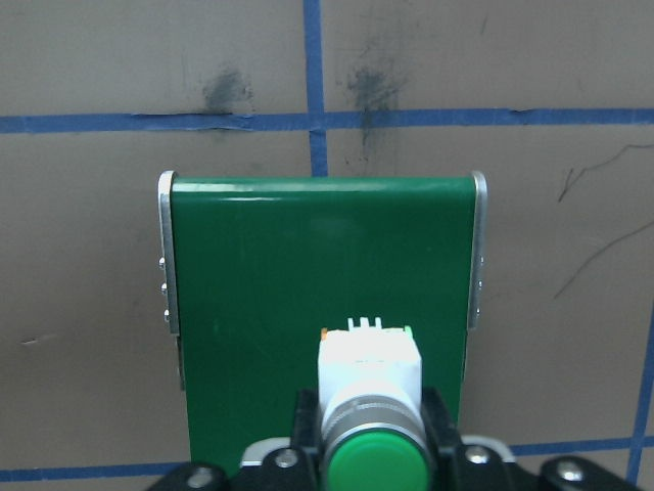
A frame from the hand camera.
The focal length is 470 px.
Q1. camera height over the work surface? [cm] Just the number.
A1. 30.4

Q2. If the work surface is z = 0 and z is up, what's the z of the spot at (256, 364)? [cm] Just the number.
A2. 7.1

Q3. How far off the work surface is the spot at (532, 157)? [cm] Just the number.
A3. 0.0

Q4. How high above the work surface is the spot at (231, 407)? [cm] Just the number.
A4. 7.1

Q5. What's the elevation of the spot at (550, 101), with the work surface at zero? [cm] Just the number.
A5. 0.0

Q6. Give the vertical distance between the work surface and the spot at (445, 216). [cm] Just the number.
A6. 7.1

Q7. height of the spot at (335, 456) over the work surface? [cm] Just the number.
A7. 20.4

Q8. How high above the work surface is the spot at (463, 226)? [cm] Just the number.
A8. 7.1

